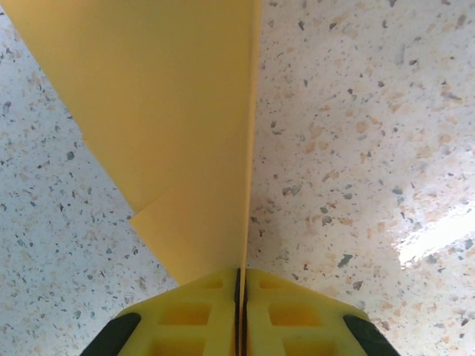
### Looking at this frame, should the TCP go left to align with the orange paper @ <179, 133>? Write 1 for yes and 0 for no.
1

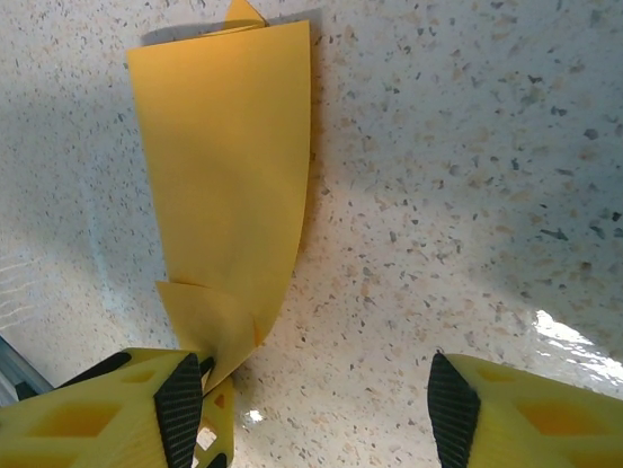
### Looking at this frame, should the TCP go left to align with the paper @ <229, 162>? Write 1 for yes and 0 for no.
1

